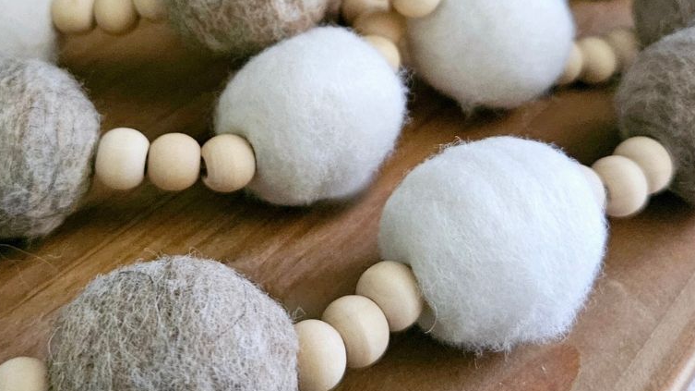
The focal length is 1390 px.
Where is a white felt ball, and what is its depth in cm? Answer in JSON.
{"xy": [497, 241], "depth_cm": 28.4}
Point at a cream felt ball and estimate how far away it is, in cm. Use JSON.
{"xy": [171, 378], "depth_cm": 25.2}
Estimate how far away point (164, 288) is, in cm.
26.4
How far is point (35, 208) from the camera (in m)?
0.306
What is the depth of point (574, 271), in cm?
28.7
